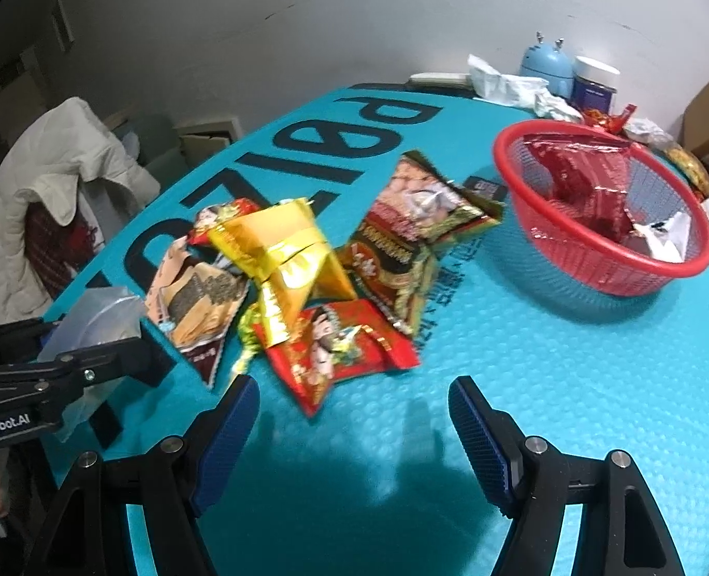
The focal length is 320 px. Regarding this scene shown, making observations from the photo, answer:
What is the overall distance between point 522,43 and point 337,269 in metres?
0.501

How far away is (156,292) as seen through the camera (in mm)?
193

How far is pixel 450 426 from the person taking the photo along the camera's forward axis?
13.6 centimetres

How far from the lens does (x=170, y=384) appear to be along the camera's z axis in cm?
17.2

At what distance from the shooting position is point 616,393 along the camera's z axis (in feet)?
0.402

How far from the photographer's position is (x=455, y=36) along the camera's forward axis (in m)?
0.391

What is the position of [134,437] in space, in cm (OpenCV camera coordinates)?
(-13.8, 9.3, 14.8)

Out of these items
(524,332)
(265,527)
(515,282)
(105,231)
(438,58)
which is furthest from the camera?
(105,231)

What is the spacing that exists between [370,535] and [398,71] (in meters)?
0.650

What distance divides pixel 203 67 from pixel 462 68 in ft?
2.413

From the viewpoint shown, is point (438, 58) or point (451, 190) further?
point (438, 58)

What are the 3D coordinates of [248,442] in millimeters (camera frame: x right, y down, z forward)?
(-55, 79, 144)

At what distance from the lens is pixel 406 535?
106 mm

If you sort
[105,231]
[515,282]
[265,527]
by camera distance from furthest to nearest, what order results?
1. [105,231]
2. [515,282]
3. [265,527]

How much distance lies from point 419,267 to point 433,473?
0.328ft

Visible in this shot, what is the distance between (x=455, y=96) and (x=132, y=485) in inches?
21.21

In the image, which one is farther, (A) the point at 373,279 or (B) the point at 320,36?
(B) the point at 320,36

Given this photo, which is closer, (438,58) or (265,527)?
(265,527)

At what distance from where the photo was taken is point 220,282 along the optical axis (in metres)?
0.169

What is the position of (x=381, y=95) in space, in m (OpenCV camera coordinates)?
(0.042, -0.305, 0.437)

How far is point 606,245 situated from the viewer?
0.379 ft

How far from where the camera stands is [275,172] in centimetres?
31.5

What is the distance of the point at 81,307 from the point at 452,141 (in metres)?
0.351
